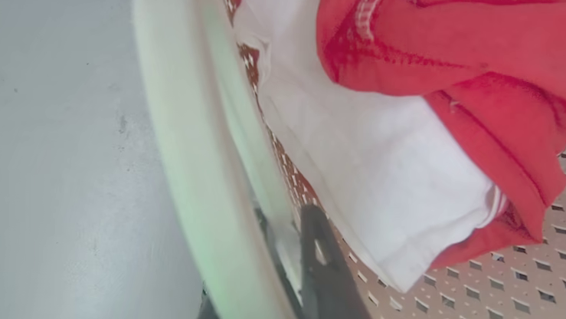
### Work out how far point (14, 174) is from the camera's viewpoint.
0.423 m

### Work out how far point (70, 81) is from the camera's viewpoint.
0.411 m

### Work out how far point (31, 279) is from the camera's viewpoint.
0.446 m

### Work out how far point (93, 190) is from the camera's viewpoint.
0.434 m

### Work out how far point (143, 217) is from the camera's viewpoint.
0.449 m

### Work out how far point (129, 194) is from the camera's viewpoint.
0.440 m

